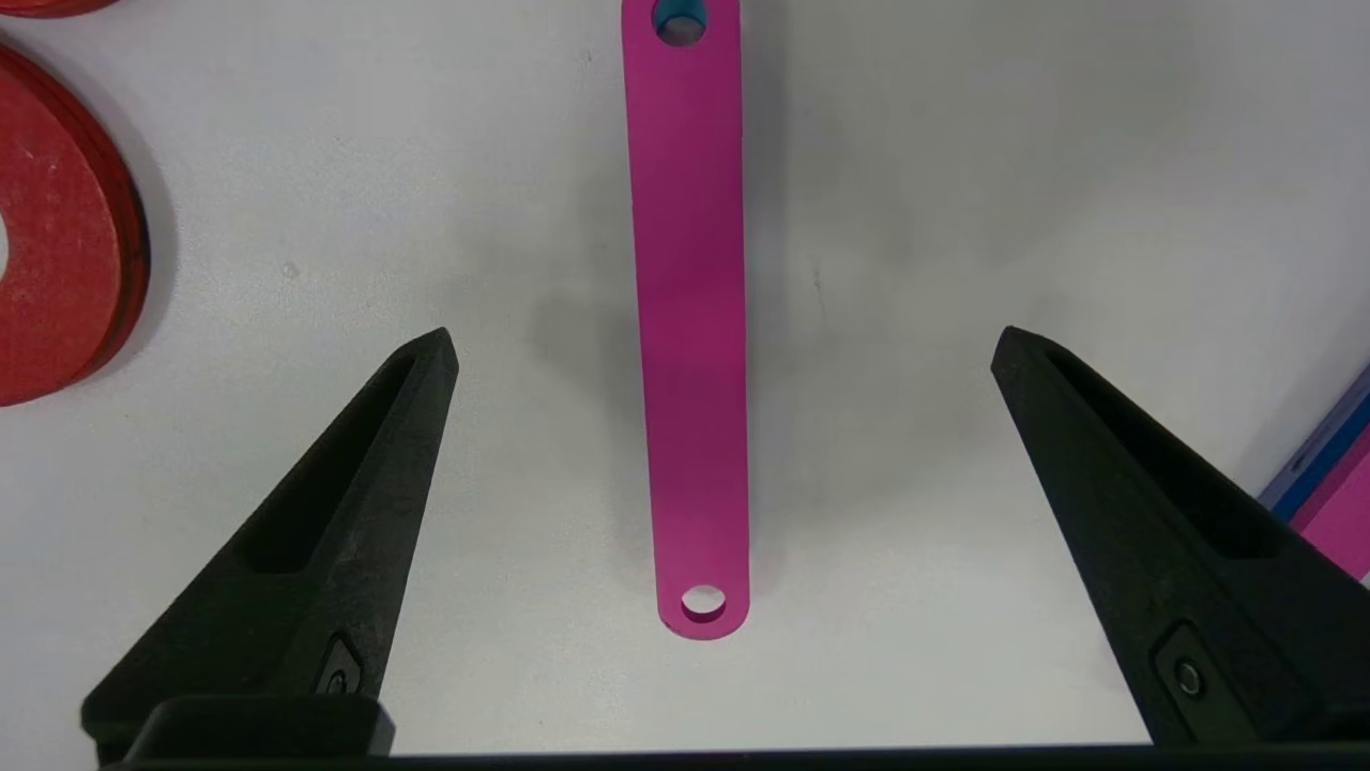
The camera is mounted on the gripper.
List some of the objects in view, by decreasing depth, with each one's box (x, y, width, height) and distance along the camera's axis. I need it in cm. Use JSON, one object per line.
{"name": "red ring", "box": [0, 47, 149, 359], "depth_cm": 13.0}
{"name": "magenta flat bar", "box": [622, 0, 127, 639], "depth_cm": 11.6}

